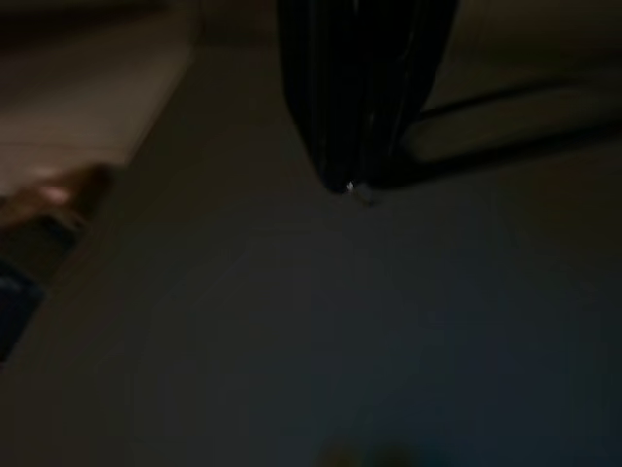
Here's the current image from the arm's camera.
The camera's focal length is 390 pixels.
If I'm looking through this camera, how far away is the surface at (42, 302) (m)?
0.330 meters.
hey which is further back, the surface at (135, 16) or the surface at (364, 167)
The surface at (135, 16).
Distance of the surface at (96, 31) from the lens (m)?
0.814 meters.
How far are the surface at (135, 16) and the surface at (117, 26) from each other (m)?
0.046 meters.
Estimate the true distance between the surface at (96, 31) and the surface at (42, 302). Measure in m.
0.725 meters.
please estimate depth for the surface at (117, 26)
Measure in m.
0.812 meters.
